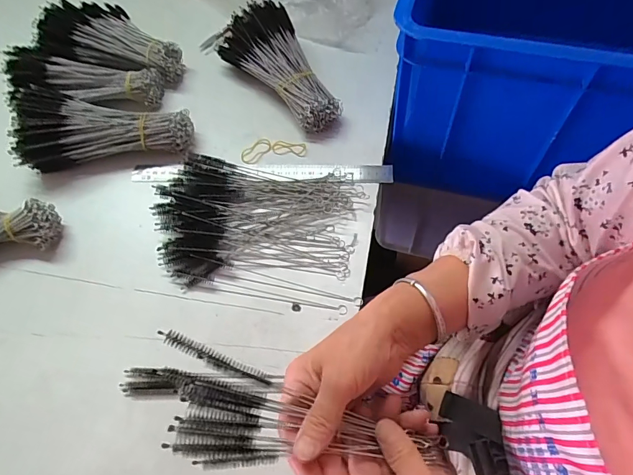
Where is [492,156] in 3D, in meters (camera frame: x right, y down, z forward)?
(0.219, -0.100, 0.505)

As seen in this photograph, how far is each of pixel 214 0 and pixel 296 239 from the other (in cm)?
48.7

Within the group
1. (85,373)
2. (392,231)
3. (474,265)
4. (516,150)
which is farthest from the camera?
(392,231)

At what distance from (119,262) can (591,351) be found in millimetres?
458

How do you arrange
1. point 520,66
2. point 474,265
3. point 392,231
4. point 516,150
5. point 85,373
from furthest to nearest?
point 392,231 > point 516,150 > point 85,373 > point 520,66 > point 474,265

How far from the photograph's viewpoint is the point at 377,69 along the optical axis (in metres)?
0.61

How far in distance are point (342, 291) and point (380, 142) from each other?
0.700ft

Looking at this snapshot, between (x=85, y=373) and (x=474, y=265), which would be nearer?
(x=474, y=265)

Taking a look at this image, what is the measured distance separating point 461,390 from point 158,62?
0.56 metres

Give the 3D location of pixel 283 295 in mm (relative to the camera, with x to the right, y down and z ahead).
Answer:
(-35, 62, 450)

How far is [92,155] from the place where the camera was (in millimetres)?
528

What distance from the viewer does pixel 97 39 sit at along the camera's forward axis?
0.59 meters

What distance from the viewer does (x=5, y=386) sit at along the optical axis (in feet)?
1.40

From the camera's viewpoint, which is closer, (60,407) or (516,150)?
(60,407)

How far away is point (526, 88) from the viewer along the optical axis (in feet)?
1.34

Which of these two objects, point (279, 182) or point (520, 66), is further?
point (279, 182)

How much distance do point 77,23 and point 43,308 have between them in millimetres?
402

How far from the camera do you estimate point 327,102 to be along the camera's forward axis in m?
0.53

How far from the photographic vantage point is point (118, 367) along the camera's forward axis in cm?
42.7

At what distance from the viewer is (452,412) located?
389 millimetres

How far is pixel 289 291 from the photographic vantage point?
17.76 inches

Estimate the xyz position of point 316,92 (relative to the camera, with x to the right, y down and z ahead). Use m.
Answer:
(0.000, -0.187, 0.533)

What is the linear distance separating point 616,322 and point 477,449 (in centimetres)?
18.6
